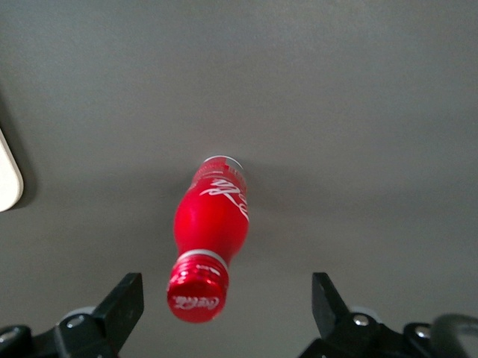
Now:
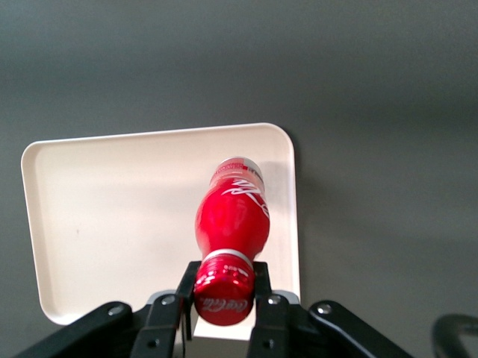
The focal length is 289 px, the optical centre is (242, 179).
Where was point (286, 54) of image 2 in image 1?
out of view
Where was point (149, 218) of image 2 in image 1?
out of view
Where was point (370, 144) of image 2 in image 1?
out of view
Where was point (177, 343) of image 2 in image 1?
on the gripper
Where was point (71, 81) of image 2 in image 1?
out of view
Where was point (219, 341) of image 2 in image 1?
out of view
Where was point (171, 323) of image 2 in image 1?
on the gripper
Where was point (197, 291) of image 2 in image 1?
on the gripper
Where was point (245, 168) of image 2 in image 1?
moved
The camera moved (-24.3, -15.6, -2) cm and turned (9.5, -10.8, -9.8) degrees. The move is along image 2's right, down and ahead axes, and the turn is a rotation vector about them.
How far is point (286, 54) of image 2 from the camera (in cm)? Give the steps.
In image 1: out of view, so can't triangulate
Depth ≈ 32.2 cm
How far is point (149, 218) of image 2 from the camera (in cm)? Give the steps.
In image 1: out of view, so can't triangulate
Depth ≈ 37.2 cm
